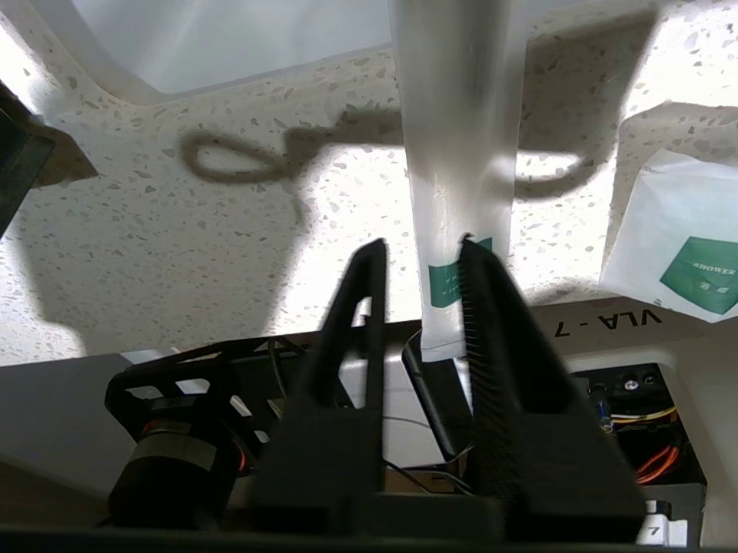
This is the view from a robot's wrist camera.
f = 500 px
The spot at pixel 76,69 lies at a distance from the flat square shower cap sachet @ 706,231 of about 20.5 centimeters.
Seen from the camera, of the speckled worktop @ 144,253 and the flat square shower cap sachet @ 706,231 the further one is the speckled worktop.
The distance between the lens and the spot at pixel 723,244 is 14.5 centimeters.
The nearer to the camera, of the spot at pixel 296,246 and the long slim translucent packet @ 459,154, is the long slim translucent packet @ 459,154.
